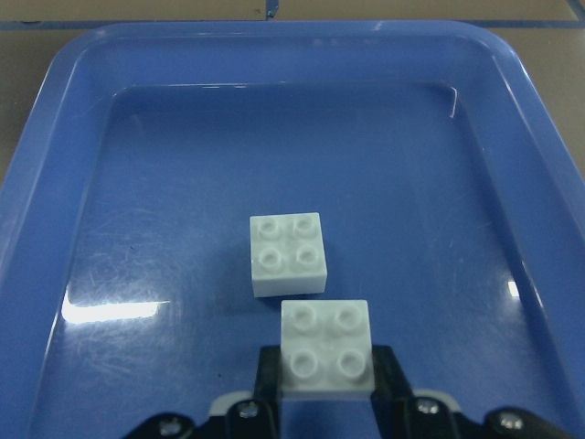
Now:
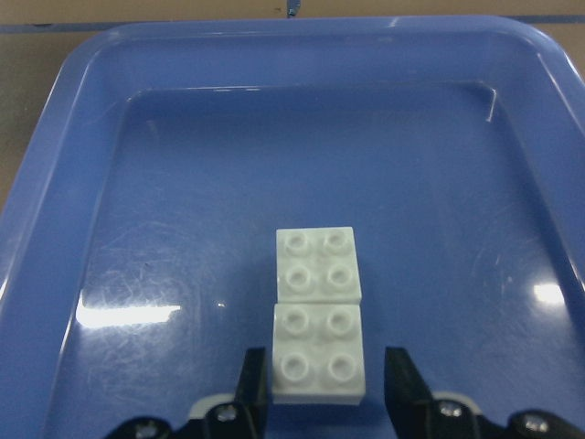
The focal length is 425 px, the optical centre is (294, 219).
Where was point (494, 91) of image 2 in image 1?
[455, 90]
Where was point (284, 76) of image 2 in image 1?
[262, 74]
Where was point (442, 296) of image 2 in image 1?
[401, 276]
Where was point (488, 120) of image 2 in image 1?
[451, 116]
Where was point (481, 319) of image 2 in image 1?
[434, 295]
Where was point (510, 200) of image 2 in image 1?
[465, 190]
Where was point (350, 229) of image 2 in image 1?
[317, 214]
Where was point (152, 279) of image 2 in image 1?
[136, 261]
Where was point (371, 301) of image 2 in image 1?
[337, 279]
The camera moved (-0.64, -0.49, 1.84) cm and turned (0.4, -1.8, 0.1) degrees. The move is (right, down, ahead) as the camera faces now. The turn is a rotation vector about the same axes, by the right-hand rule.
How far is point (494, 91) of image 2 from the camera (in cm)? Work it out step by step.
Match in image 1: (455, 90)
Lens distortion: small
Without the rotation = (455, 90) rotated by (-0.4, 1.8, -0.1) degrees = (470, 91)
Disparity in x = 470 - 494 = -24 px
Pixels from centre = 470 - 294 = 176 px
Depth = (focal length × move right - pixels from centre × move ahead) / disparity = (425 × (-0.64) - 176 × 1.84) / (-24) = (-272 - 323.84) / (-24) = -595.84 / (-24) = 24.8 cm
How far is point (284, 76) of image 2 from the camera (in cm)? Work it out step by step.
Match in image 1: (262, 74)
Lens distortion: small
Without the rotation = (262, 74) rotated by (-0.4, 1.8, -0.1) degrees = (275, 78)
Disparity in x = 275 - 284 = -9 px, too small to triangulate
Depth ≈ 25.1 cm
